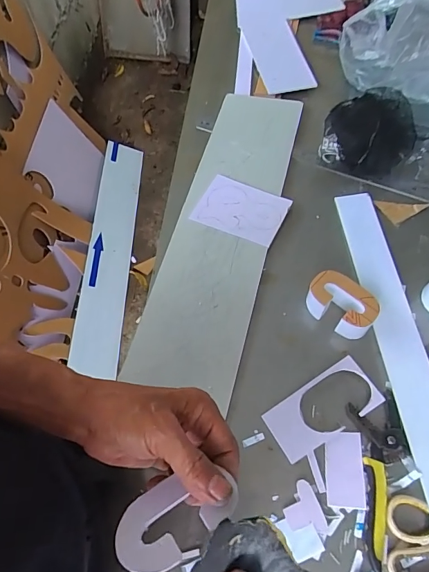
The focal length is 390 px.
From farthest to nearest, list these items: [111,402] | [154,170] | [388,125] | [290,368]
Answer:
[154,170] → [388,125] → [290,368] → [111,402]

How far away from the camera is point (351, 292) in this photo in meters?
0.475

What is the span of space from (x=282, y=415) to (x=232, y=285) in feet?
0.580

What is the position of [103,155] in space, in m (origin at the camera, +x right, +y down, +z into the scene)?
(-0.453, -0.531, 1.610)

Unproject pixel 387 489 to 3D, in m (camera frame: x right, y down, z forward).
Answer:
(0.177, 0.209, 0.402)

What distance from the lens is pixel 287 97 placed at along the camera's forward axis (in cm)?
70.4

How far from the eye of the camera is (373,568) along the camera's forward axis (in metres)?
0.373

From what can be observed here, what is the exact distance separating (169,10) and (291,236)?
6.064ft

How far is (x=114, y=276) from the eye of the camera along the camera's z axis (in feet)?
4.648

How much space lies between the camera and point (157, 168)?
1.706m

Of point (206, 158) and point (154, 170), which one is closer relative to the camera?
point (206, 158)

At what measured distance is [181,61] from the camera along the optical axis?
202.3 centimetres

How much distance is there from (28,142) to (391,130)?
1.170 meters

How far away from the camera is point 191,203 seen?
1.940ft

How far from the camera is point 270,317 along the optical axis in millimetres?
509

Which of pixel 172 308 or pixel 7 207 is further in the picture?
pixel 7 207

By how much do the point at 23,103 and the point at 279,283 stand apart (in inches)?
48.56

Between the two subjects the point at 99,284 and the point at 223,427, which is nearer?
the point at 223,427

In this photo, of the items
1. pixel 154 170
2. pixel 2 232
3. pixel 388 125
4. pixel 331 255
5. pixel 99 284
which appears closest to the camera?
pixel 331 255

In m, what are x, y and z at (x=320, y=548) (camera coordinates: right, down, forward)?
(0.105, 0.258, 0.385)

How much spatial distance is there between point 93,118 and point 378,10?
141.8 cm

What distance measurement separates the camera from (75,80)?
1723 mm

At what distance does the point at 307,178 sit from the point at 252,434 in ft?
1.291
